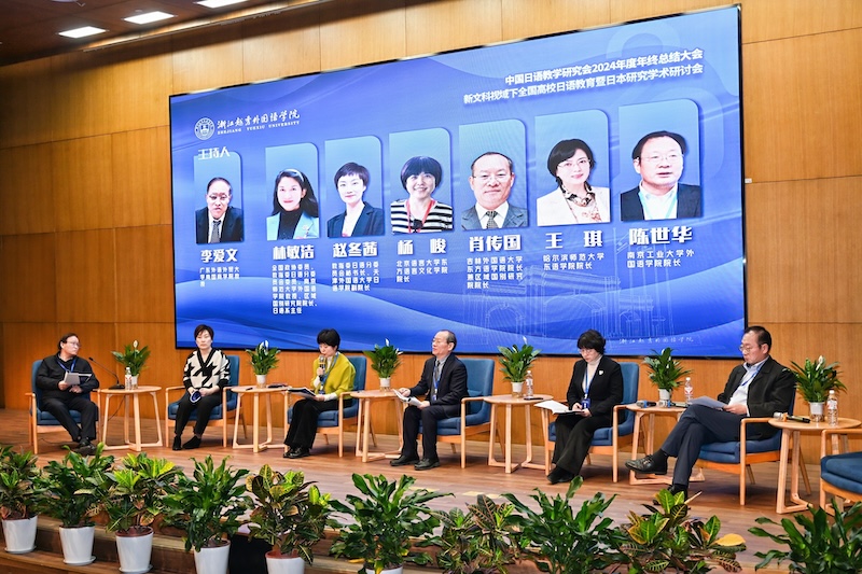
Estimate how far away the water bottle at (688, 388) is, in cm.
832.4
